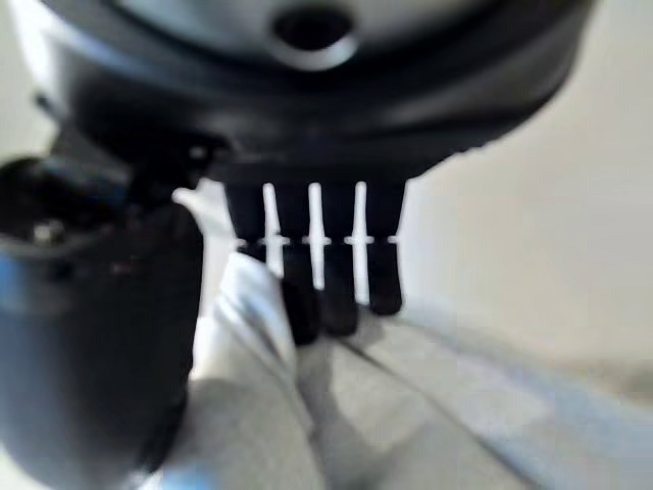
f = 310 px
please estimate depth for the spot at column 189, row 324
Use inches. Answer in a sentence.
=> The spot at column 189, row 324 appears at a camera distance of 2.9 inches.
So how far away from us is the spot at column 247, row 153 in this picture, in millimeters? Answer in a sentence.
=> Along the camera's viewing axis, the spot at column 247, row 153 is 63 millimeters out.
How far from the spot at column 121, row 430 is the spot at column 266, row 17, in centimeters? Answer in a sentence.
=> Between the spot at column 266, row 17 and the spot at column 121, row 430, the distance is 7.9 centimeters.
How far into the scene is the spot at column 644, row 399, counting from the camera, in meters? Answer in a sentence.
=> The distance from the camera to the spot at column 644, row 399 is 0.224 meters.
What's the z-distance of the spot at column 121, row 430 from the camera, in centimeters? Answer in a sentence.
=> The distance from the camera to the spot at column 121, row 430 is 6.3 centimeters.
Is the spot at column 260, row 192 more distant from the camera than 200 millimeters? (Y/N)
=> N
